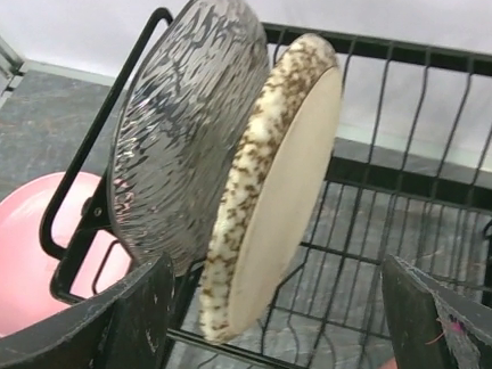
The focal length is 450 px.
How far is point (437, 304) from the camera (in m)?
0.099
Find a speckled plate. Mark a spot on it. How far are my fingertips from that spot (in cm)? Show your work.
Where the fingertips would meet: at (277, 267), depth ≈ 14.9 cm
Speckled plate: at (286, 144), depth ≈ 19.1 cm
Forward = object depth − fingertip depth = 19.1 − 14.9 = 4.2 cm
Right of the fingertips ≈ 0.3 cm
Down from the fingertips ≈ -4.7 cm
Total distance = √(forward² + right² + down²) = √(4.2² + 0.3² + (-4.7)²) = 6.3 cm
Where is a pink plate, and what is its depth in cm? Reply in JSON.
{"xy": [9, 271], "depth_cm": 51.4}
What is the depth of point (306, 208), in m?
0.254
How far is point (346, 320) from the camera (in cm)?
43.9
